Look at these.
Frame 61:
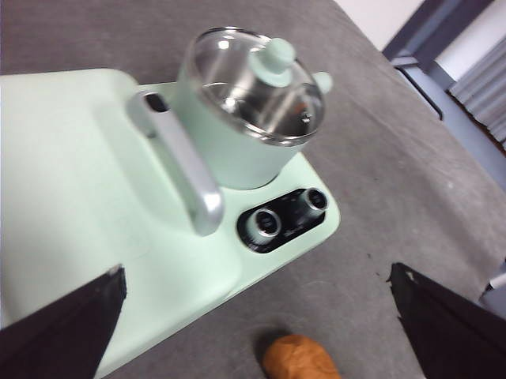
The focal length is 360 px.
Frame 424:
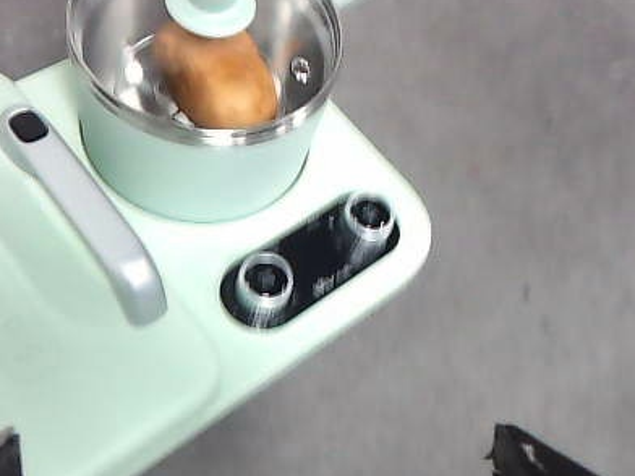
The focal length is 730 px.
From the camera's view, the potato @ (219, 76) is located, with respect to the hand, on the left.
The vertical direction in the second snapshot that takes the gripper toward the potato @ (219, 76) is up.
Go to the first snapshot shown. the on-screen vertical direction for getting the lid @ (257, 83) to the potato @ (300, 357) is down
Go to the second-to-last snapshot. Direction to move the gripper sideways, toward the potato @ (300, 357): right.
